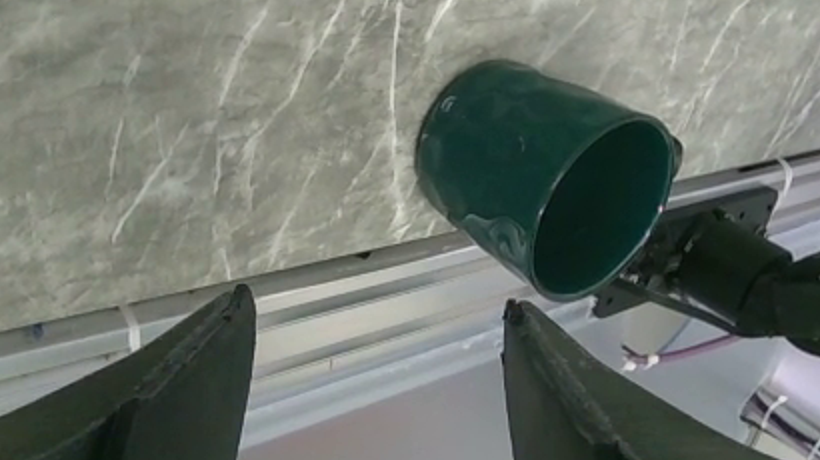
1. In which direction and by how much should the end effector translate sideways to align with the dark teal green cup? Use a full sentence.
The off-center distance of the dark teal green cup from the gripper centerline is 62mm right.
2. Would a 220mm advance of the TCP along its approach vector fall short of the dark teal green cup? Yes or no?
no
